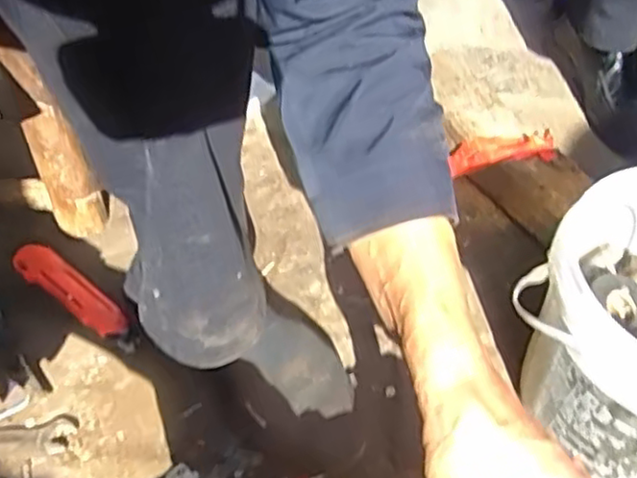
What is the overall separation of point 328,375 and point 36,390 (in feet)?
0.813

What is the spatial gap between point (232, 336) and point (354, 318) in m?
0.226

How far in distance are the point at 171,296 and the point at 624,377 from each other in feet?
0.951

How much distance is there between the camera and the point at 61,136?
0.640m

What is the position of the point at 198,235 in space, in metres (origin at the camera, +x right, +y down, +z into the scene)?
(-0.064, -0.002, 0.375)

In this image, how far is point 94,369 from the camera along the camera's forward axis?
0.623 meters

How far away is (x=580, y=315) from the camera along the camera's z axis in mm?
437

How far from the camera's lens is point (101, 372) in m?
0.622

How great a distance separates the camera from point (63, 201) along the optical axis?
694mm

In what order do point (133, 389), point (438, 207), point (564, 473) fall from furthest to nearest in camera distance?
point (133, 389) → point (438, 207) → point (564, 473)

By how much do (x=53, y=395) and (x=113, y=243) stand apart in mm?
189

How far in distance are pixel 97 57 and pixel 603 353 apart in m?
0.339

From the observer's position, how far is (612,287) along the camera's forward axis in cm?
51.4

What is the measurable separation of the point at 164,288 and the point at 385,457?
0.833 ft

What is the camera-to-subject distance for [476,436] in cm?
30.4

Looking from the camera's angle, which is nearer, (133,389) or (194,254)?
(194,254)

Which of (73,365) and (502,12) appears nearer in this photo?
(73,365)

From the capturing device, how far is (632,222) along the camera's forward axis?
55.3cm

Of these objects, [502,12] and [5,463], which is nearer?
[5,463]

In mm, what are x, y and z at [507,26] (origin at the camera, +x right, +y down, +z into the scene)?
(291, -326, 1039)

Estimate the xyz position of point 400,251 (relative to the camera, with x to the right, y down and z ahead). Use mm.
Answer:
(43, 7, 359)

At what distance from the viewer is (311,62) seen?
1.289 ft

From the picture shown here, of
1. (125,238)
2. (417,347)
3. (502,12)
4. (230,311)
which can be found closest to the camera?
(417,347)
